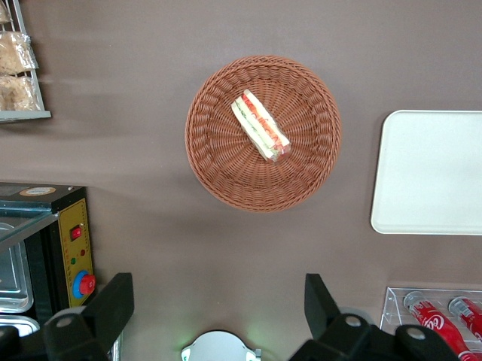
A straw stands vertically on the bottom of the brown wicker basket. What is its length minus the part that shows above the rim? 1.9 inches
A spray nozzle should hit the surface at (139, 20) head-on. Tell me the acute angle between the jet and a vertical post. 0 deg
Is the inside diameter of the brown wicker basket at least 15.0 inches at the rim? no
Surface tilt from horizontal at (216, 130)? 4 deg
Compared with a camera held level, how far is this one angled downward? 76 deg
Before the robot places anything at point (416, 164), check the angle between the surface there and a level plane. 1 deg
